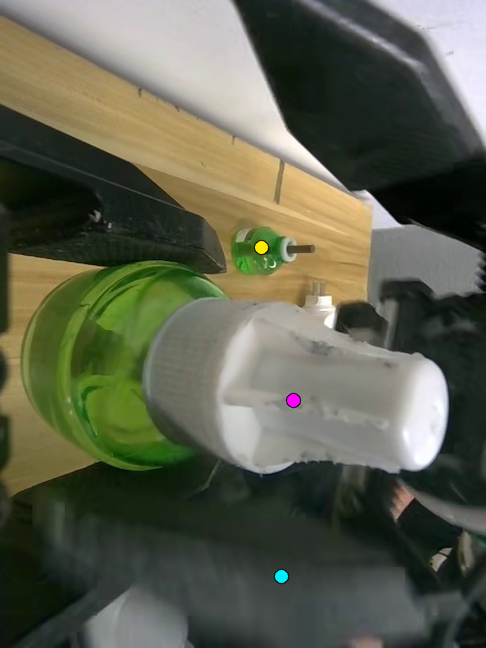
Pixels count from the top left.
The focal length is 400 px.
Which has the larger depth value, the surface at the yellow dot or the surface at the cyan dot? The surface at the yellow dot
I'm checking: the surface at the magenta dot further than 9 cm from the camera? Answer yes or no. No
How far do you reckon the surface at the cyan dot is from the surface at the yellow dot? 30.5 cm
